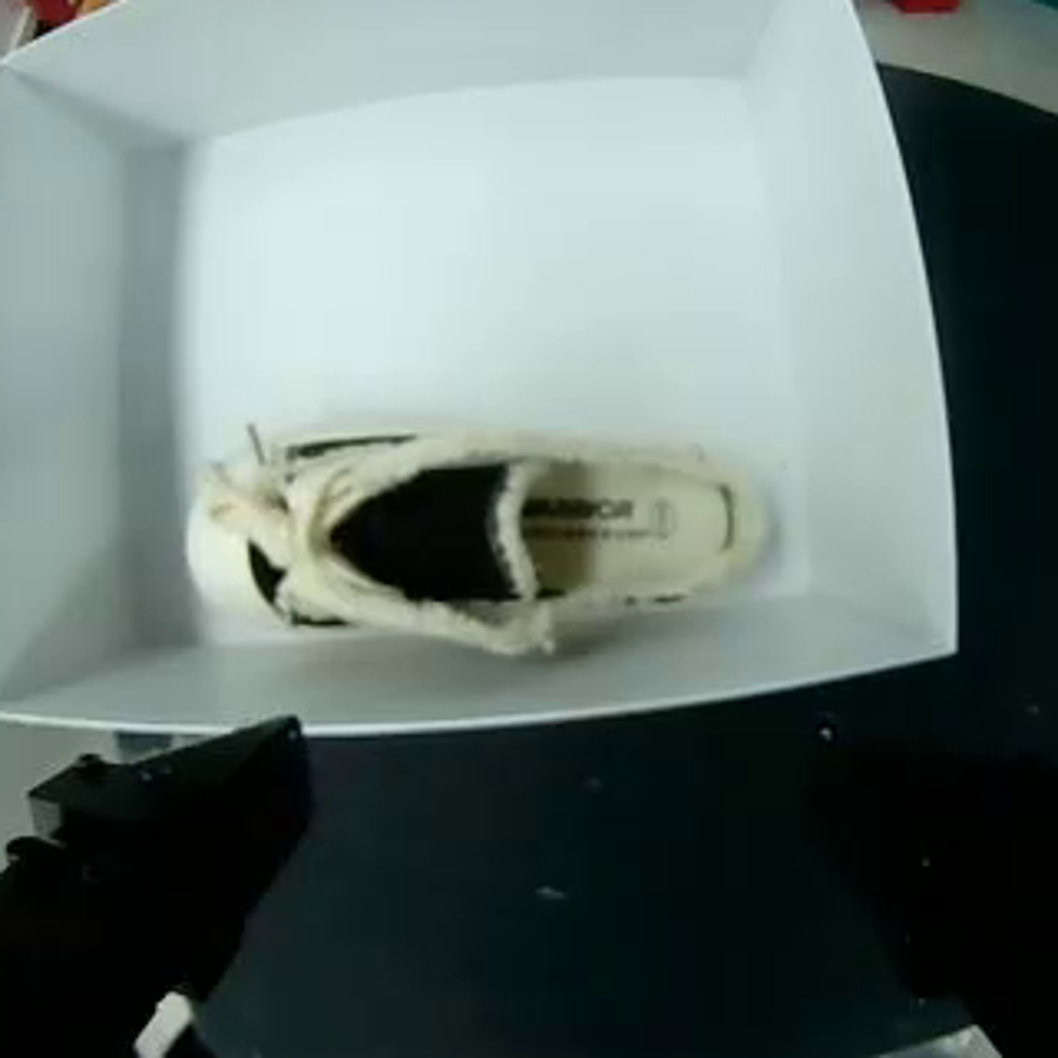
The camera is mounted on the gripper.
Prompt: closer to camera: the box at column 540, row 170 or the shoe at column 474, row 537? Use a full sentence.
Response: Of the box at column 540, row 170 and the shoe at column 474, row 537, the camera is closer to the shoe.

